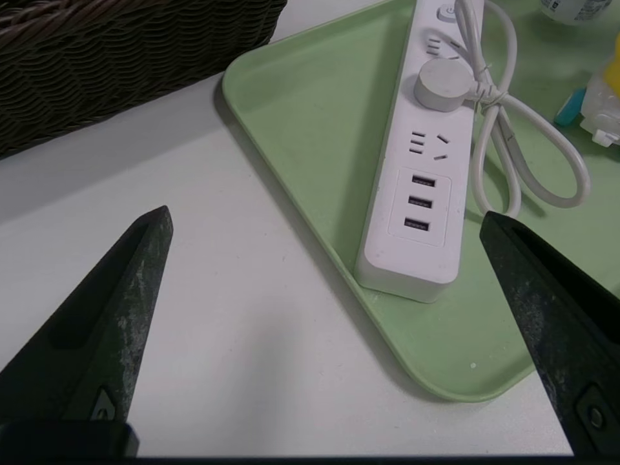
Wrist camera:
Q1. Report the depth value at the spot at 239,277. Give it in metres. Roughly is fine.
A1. About 0.24 metres from the camera.

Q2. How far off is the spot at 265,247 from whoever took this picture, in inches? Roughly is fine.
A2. It's about 10 inches away.

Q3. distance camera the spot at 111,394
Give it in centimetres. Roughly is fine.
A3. Looks like 8 centimetres.

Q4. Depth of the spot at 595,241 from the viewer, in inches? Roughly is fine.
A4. Around 10 inches.

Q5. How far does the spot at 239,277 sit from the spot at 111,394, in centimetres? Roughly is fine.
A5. Somewhere around 16 centimetres.

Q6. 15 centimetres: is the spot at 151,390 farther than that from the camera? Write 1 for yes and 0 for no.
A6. 1

